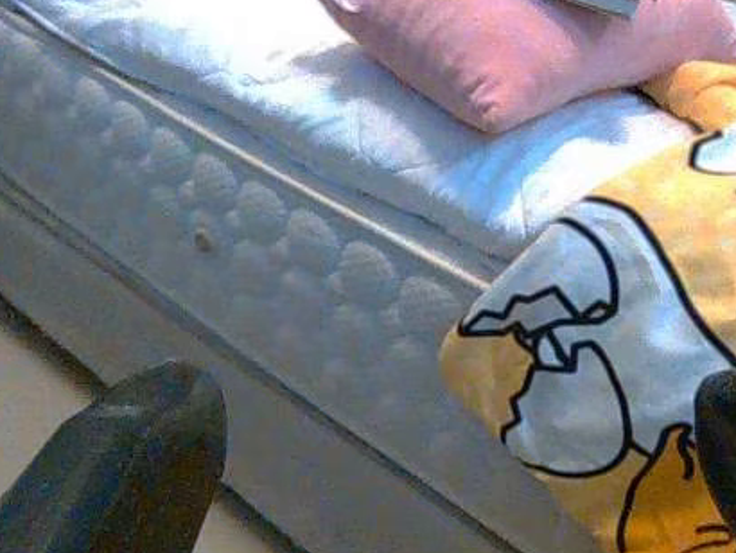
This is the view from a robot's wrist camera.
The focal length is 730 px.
closer: the surface at (720, 90) or the surface at (630, 464)	The surface at (630, 464)
lens-to-surface at (523, 76) distance	55.2 cm
the surface at (343, 201) range from camera	64.5 cm
